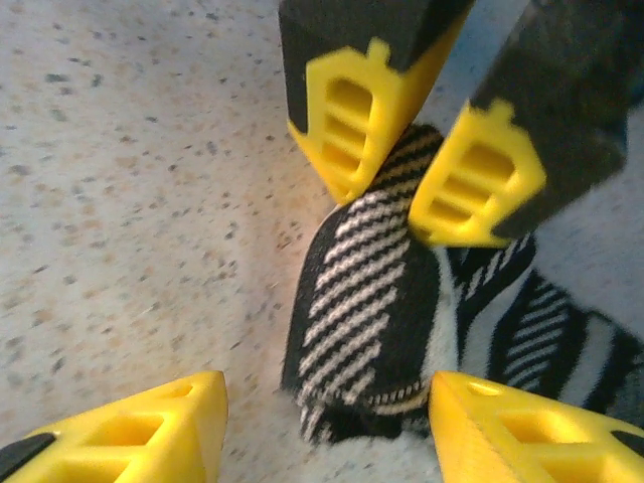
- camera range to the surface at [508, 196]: 0.077 meters.
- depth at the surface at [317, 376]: 0.099 meters.
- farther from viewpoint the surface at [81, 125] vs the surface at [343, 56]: The surface at [81, 125].
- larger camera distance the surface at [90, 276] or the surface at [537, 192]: The surface at [90, 276].
